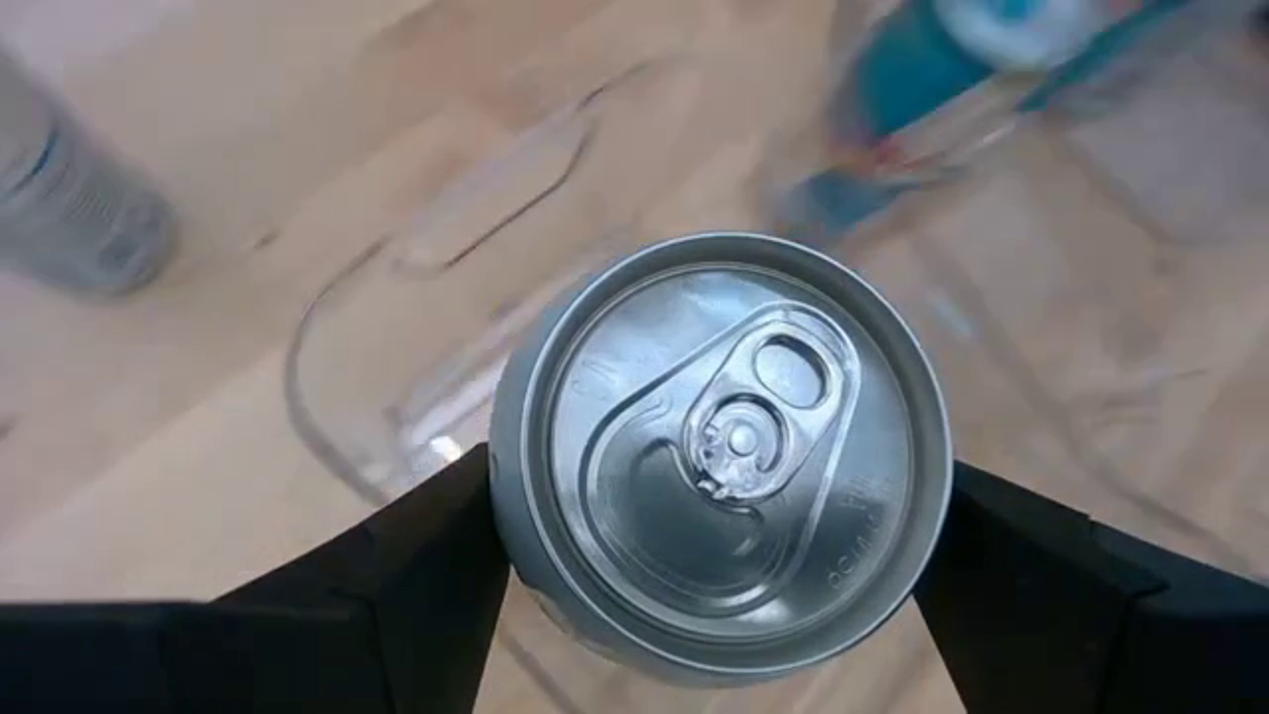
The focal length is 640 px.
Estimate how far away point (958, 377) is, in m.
0.328
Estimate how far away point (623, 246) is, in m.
0.299
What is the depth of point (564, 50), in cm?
31.2
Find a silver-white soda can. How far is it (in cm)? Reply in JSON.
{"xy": [86, 219], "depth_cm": 20.8}
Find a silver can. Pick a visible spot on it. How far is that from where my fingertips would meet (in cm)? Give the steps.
Where the fingertips would meet: pixel (699, 474), depth ≈ 11.0 cm
Silver can: pixel (720, 445), depth ≈ 8.3 cm
Ahead = object depth − fingertip depth = 8.3 − 11.0 = -2.7 cm
Right of the fingertips ≈ 0.0 cm
Down from the fingertips ≈ -0.8 cm
Distance = √(ahead² + right² + down²) = √((-2.7)² + 0.0² + (-0.8)²) = 2.8 cm
